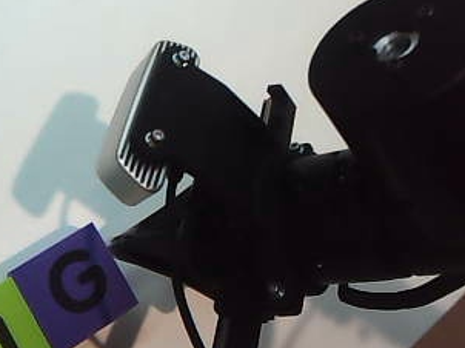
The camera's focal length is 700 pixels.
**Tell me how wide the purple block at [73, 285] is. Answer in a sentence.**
The width of the purple block at [73, 285] is 4.9 cm.

